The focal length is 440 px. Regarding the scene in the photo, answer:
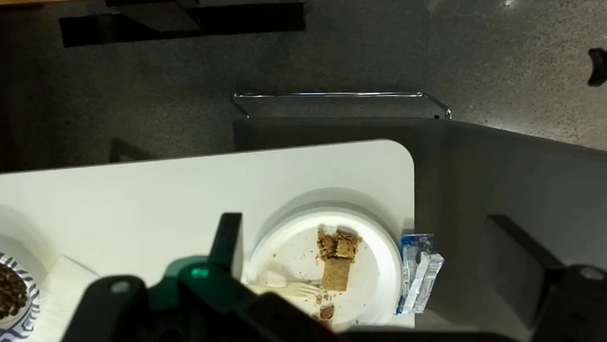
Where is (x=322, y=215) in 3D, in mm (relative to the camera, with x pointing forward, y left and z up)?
(600, -26, -60)

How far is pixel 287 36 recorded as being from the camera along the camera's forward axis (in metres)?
1.291

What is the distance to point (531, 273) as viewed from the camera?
132 mm

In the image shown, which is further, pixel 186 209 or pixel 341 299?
pixel 341 299

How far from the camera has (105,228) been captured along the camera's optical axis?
0.583 metres

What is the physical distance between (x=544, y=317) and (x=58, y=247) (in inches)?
24.56

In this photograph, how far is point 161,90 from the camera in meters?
1.284

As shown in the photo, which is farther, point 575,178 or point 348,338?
point 575,178

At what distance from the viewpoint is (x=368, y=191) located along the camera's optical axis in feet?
2.035

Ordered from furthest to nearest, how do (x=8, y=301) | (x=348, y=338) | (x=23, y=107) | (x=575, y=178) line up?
1. (x=23, y=107)
2. (x=575, y=178)
3. (x=8, y=301)
4. (x=348, y=338)

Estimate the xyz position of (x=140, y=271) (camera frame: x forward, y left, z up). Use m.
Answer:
(0.602, 0.228, -0.140)

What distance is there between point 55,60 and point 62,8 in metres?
0.142

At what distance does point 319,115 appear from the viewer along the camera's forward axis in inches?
52.76

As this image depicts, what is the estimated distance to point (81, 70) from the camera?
4.068 feet

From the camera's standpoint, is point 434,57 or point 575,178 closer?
point 575,178

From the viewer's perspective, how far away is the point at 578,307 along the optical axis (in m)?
0.097

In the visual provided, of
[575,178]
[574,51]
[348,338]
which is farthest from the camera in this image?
[574,51]

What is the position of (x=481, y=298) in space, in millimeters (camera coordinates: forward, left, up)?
(870, -343, -248)

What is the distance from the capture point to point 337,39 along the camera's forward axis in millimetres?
1307

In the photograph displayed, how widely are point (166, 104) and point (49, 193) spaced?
769 millimetres

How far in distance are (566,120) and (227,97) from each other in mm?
1044

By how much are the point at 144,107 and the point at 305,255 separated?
2.858 ft

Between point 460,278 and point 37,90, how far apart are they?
121.7 centimetres
